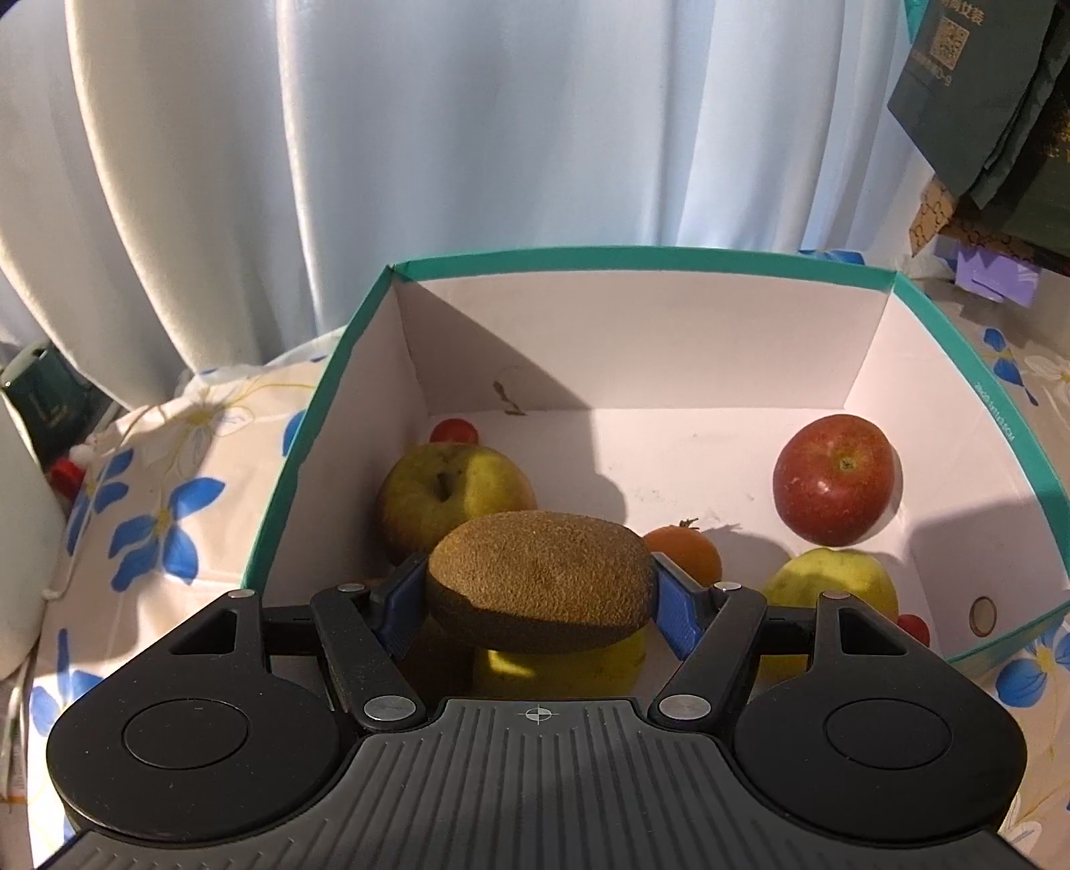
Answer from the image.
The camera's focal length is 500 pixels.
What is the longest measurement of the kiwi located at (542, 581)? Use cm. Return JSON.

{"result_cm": 5.8}

